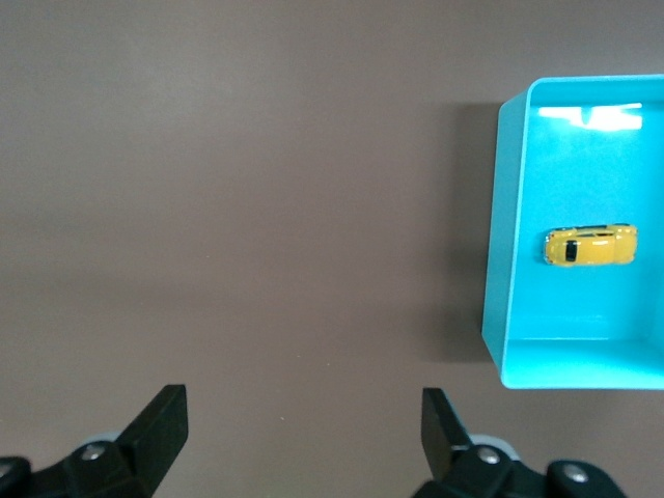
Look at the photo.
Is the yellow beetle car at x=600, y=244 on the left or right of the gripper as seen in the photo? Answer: Right.
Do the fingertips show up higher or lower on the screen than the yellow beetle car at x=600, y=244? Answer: Lower.
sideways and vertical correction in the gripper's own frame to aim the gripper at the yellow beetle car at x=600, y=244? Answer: 32.3 centimetres to the right, then 3.2 centimetres up.
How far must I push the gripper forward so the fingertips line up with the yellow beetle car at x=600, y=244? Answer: 30.2 centimetres.
